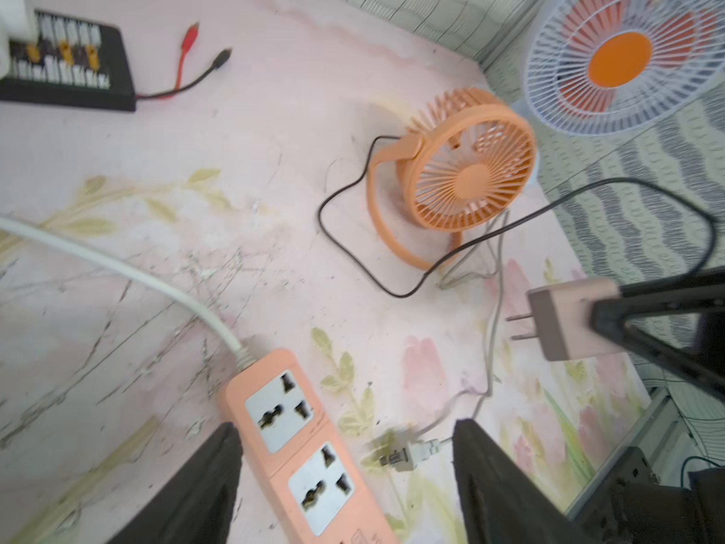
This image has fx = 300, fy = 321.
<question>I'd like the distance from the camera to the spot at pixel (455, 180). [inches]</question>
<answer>11.9</answer>
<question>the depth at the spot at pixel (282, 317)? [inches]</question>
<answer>9.5</answer>
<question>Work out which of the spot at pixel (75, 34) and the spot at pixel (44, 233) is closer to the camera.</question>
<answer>spot at pixel (44, 233)</answer>
